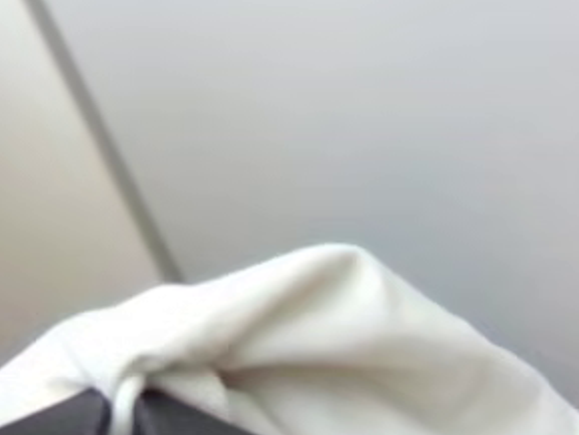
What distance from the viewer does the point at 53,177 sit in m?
0.706

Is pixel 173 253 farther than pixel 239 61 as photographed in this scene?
Yes

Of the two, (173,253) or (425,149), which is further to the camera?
(173,253)

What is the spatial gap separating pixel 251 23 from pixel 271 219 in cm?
18.2

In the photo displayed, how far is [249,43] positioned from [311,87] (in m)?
0.062

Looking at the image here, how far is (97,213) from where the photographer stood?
708 mm

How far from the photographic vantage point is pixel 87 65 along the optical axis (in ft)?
2.018

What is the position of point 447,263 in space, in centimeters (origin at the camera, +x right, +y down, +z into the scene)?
(13.9, 3.9, 58.9)

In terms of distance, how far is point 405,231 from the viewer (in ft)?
1.938

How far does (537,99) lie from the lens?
1.622 feet

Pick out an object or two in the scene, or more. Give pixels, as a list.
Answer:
- white cloth (383,395)

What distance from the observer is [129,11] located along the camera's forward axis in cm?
57.2

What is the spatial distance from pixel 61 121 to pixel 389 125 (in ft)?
1.083

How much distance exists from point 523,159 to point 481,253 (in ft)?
0.302

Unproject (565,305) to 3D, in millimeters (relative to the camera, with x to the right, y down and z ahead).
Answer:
(244, 73, 565)

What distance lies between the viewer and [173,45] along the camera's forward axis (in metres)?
0.574

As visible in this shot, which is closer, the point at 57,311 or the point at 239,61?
the point at 239,61

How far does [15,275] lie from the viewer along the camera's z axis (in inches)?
32.12
